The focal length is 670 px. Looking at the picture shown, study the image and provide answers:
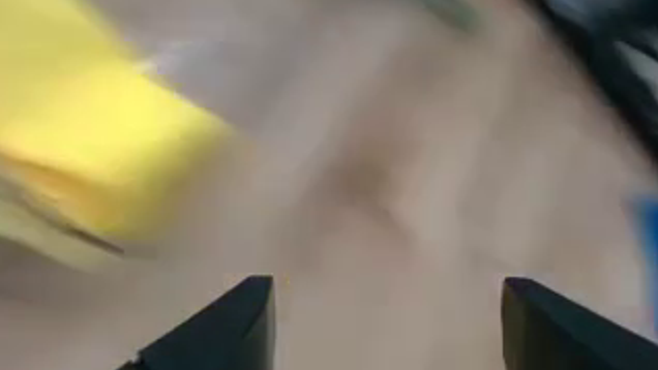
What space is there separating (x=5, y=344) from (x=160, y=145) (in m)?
0.10

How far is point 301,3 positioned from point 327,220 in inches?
5.81

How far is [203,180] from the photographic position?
336 millimetres

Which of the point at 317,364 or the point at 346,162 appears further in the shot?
the point at 346,162

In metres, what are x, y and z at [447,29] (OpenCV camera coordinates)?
(0.093, -0.122, 0.526)

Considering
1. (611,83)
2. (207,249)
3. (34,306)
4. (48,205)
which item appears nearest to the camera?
(48,205)

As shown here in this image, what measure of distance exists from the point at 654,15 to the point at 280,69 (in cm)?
38.3

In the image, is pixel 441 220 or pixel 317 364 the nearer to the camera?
pixel 317 364

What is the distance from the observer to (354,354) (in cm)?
35.5

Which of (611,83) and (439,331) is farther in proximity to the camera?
(611,83)

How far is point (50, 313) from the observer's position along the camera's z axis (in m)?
0.27

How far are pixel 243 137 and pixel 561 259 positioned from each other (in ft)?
0.93

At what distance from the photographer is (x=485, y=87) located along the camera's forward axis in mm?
531

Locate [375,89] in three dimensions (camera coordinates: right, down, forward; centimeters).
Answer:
(3.1, -6.3, 44.5)

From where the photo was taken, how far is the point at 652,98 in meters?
0.68

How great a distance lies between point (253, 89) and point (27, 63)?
145 millimetres

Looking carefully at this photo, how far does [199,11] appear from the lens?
14.74 inches

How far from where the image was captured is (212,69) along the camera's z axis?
1.197 ft

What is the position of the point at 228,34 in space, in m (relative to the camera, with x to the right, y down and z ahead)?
(-0.057, -0.086, 0.382)

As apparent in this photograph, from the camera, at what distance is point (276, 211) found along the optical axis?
0.36m

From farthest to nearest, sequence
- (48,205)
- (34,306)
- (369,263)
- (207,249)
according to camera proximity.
(369,263), (207,249), (34,306), (48,205)

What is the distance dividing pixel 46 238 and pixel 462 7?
0.40 metres

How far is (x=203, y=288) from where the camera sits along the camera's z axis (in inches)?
12.36
